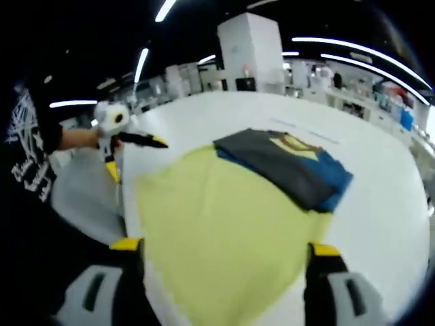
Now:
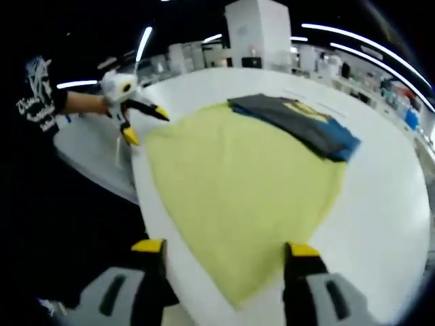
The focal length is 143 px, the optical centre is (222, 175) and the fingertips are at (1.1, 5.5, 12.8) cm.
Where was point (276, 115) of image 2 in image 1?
[260, 158]
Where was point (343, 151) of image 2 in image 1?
[332, 197]
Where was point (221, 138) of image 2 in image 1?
[202, 194]
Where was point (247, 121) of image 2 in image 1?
[230, 168]
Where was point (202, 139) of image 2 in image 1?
[185, 194]
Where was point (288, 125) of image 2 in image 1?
[272, 173]
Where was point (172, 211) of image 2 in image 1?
[158, 268]
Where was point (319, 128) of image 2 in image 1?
[307, 169]
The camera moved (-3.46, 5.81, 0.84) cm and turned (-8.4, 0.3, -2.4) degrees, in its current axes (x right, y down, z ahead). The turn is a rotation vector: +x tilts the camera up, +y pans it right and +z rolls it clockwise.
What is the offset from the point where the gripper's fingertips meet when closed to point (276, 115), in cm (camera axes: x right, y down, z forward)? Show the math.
Match in image 1: (260, 158)
Lens distortion: too large to triangulate
Depth by eye ~ 28.1 cm
Right of the camera ~ 11.8 cm
Down from the camera ~ -13.4 cm
From the fingertips = (right, down, depth) - fingertips = (11.8, -13.4, 28.1) - (1.1, 5.5, 12.8) = (10.7, -18.9, 15.3) cm
Between the fingers? no
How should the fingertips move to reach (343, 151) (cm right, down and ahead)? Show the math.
Match in image 1: (332, 197)
Lens distortion: too large to triangulate
Depth by eye ~ 18.2 cm
Right of the camera ~ 21.2 cm
Down from the camera ~ -4.3 cm
From the fingertips = (right, down, depth) - fingertips = (21.2, -4.3, 18.2) - (1.1, 5.5, 12.8) = (20.1, -9.8, 5.4) cm
Between the fingers? no
